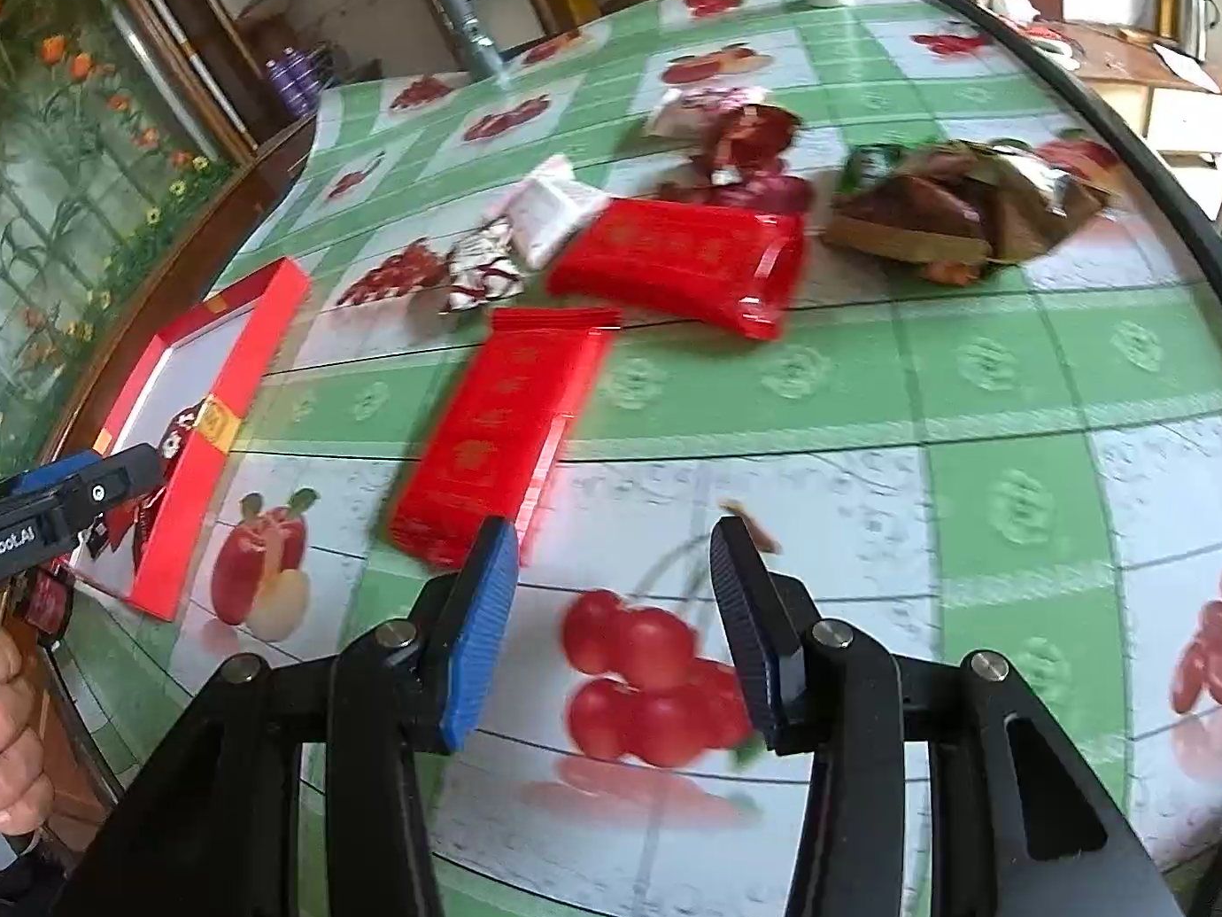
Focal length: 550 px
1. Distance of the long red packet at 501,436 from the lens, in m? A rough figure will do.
approximately 0.18 meters
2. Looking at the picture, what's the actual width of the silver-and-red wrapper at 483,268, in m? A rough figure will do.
approximately 0.03 meters
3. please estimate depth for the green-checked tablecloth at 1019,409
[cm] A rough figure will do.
approximately 14 centimeters
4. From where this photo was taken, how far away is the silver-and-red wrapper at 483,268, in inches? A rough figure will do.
approximately 10 inches
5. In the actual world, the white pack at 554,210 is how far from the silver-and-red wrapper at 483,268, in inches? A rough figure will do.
approximately 2 inches
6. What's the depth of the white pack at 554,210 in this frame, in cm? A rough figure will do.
approximately 27 centimeters
